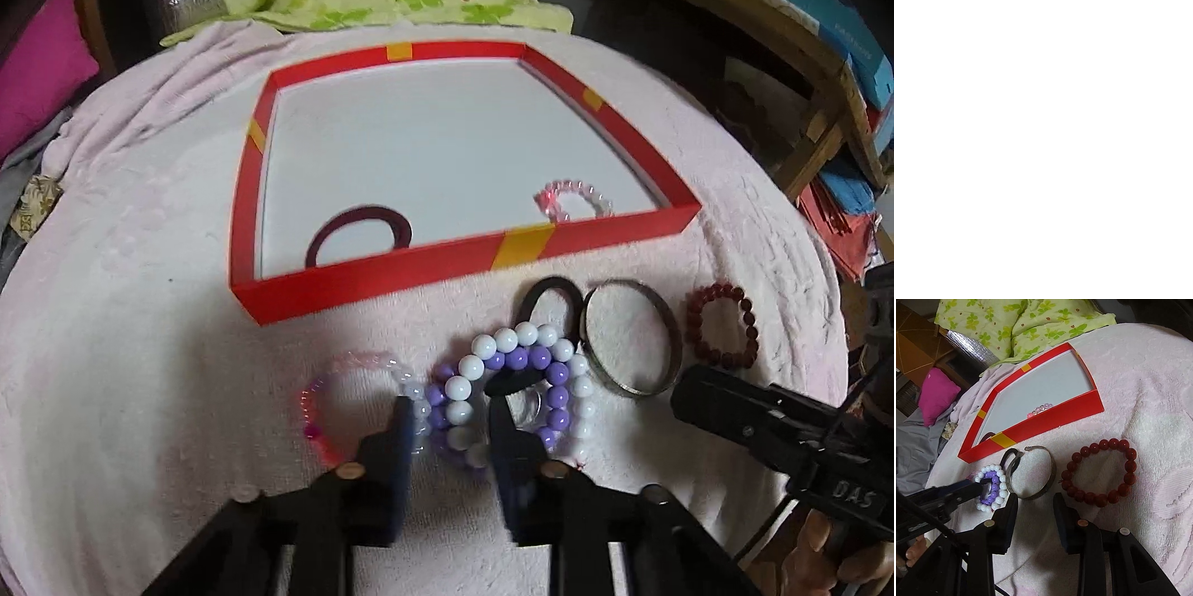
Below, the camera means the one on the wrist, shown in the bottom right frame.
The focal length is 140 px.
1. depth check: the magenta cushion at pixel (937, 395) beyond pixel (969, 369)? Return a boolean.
False
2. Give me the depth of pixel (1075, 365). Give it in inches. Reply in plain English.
The estimated depth of pixel (1075, 365) from the camera is 9.3 in.
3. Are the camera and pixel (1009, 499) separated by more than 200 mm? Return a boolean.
False
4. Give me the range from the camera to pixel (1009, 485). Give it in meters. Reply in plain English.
The range from the camera to pixel (1009, 485) is 0.157 m.
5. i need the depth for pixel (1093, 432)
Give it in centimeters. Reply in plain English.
The depth of pixel (1093, 432) is 13.7 cm.
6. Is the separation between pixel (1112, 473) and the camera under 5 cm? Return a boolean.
False
